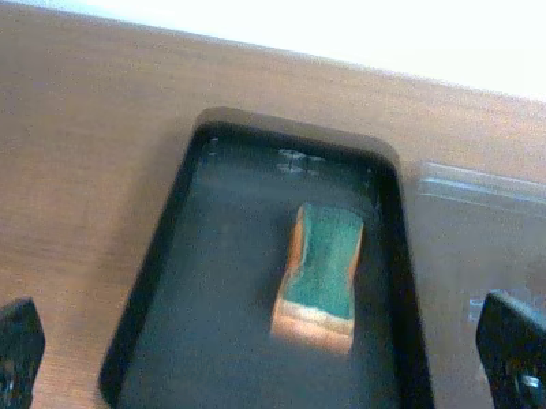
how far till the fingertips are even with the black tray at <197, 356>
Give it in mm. Still 130 mm.
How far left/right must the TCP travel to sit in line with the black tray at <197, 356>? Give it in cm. 4.2 cm to the left to line up with the black tray at <197, 356>.
